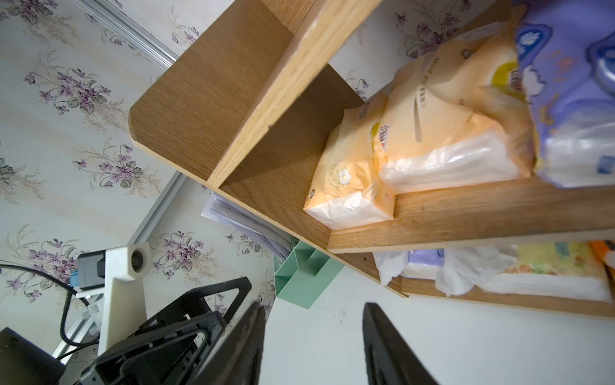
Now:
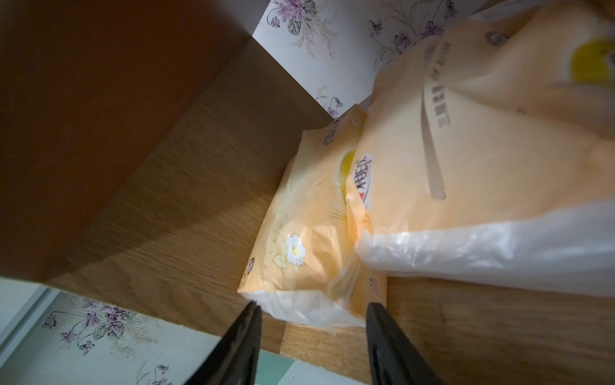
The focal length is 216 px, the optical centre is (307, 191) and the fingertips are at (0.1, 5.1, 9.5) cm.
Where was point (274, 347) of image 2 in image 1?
[324, 246]
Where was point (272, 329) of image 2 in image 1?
[323, 236]
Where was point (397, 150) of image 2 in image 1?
[402, 120]
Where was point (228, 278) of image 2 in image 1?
[297, 202]
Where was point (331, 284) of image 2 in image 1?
[365, 190]
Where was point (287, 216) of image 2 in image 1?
[337, 160]
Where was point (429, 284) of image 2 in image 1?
[417, 195]
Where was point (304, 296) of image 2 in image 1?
[351, 197]
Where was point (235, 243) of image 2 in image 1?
[300, 182]
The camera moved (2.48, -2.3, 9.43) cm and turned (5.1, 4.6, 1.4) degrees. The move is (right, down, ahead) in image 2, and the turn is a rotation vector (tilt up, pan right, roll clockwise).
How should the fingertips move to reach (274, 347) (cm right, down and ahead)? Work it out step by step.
In image 1: (324, 246)
Lens distortion: small
With the camera's turn undone = (324, 246) rotated by (-5.1, -4.6, -1.4) degrees = (308, 267)
Shift in y = 267 - 347 = -80 px
Pixels from centre = 267 - 191 = 76 px
Depth = (focal length · move down - pixels from centre · move ahead) / shift = (216 · (-2.3) - 76 · 9.43) / (-80) = (-496.8 - 716.68) / (-80) = -1213.48 / (-80) = 15.2 cm
Right of the camera ≈ -2.4 cm
Down from the camera ≈ 10.3 cm
Offset = (right, down, depth) - fingertips = (-2.4, 10.3, 15.2) - (0.1, 5.1, 9.5) = (-2.5, 5.2, 5.7) cm
Between the fingers? no
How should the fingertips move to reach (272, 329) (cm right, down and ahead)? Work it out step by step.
In image 1: (323, 236)
Lens distortion: small
With the camera's turn undone = (323, 236) rotated by (-5.1, -4.6, -1.4) degrees = (307, 256)
Shift in y = 256 - 329 = -73 px
Pixels from centre = 256 - 191 = 65 px
Depth = (focal length · move down - pixels from centre · move ahead) / shift = (216 · (-2.3) - 65 · 9.43) / (-73) = (-496.8 - 612.95) / (-73) = -1109.75 / (-73) = 15.2 cm
Right of the camera ≈ -2.5 cm
Down from the camera ≈ 9.0 cm
Offset = (right, down, depth) - fingertips = (-2.5, 9.0, 15.2) - (0.1, 5.1, 9.5) = (-2.6, 3.9, 5.7) cm
Between the fingers? no
